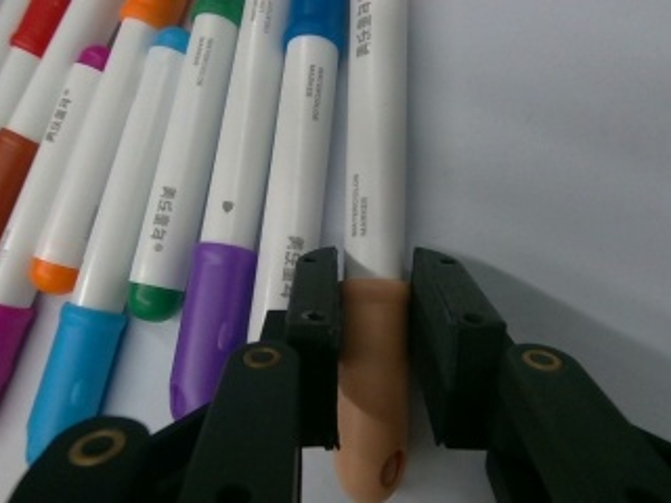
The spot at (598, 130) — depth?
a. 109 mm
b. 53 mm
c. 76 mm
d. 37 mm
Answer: a.
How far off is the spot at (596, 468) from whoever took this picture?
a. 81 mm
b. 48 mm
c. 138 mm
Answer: b.
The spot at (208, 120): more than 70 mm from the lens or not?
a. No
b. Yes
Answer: b.
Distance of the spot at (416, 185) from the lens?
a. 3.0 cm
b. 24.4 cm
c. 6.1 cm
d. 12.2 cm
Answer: d.
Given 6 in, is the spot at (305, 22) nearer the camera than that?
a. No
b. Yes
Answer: b.
